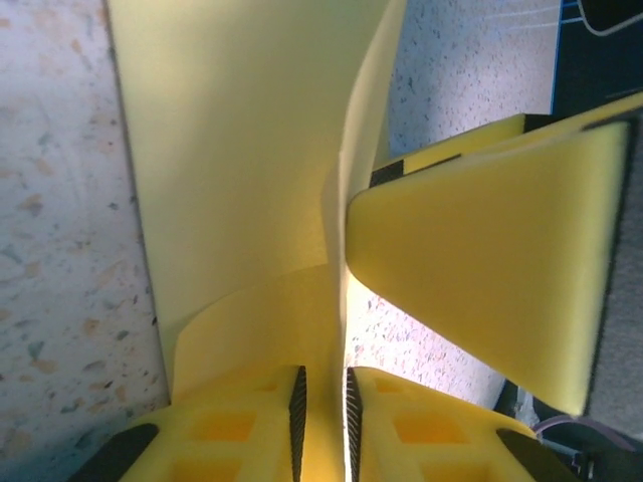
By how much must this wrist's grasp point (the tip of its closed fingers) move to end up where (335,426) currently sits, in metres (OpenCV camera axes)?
(0.002, 0.013, 0.006)

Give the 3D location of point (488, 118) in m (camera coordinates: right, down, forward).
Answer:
(0.103, -0.075, 0.240)

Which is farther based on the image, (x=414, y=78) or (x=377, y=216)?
(x=414, y=78)

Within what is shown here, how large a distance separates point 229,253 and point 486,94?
0.209 meters

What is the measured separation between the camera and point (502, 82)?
0.257 m

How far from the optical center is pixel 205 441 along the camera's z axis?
6.0 cm

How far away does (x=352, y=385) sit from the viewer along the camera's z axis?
0.261 ft

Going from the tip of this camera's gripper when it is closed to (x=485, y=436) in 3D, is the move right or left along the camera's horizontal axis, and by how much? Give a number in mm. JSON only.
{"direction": "right", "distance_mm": 25}

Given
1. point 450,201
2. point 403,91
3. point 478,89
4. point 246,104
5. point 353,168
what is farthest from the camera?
point 478,89

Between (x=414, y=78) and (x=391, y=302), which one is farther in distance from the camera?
(x=414, y=78)

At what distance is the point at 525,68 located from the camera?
0.314 metres

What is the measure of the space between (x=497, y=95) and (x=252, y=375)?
24.4 centimetres

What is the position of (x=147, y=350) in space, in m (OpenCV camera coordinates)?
(-0.032, 0.020, 0.071)

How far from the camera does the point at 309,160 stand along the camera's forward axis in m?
0.097

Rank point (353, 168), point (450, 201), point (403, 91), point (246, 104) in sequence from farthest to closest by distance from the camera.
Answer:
point (403, 91) → point (353, 168) → point (246, 104) → point (450, 201)

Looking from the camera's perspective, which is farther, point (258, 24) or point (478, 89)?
point (478, 89)

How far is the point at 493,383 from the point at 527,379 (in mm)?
356

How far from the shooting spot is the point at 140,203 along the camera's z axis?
0.066 metres

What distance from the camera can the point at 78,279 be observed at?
0.060m

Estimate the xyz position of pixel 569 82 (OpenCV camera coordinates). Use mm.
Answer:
(320, -204, 500)

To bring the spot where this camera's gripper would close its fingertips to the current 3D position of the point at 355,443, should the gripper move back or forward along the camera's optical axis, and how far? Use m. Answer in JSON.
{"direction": "back", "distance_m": 0.019}

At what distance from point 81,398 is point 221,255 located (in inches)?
1.33

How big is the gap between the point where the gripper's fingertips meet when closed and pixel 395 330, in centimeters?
7.5

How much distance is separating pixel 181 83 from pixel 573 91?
579mm

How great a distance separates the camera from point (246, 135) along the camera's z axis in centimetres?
8.1

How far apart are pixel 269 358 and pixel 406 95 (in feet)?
0.348

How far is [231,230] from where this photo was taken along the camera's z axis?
81mm
